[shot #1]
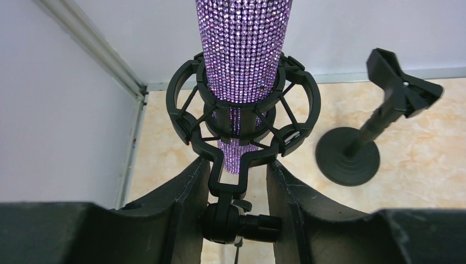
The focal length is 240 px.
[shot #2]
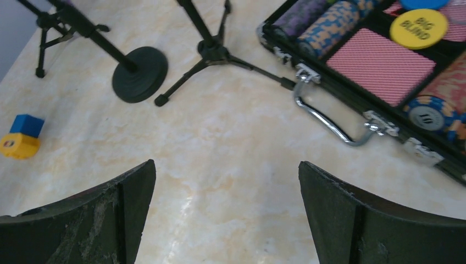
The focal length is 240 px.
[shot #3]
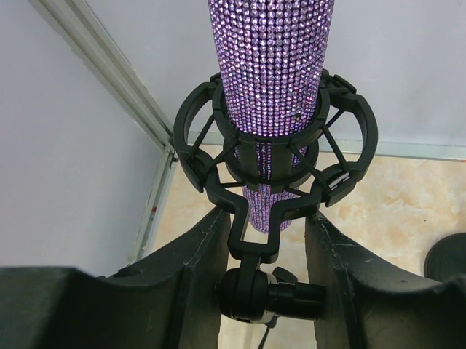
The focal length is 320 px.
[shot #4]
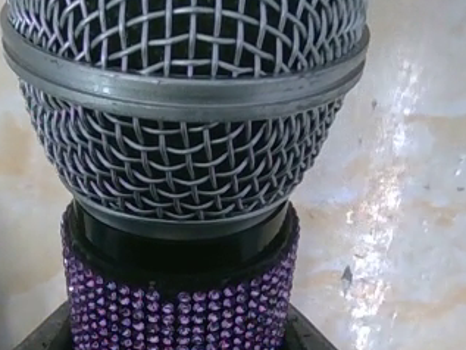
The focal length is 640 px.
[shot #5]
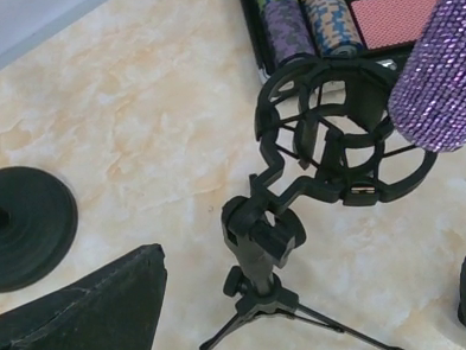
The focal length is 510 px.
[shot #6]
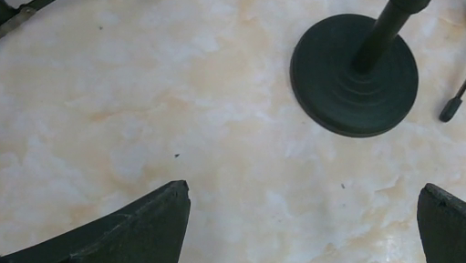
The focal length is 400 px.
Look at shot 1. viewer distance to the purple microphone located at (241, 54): 104 mm
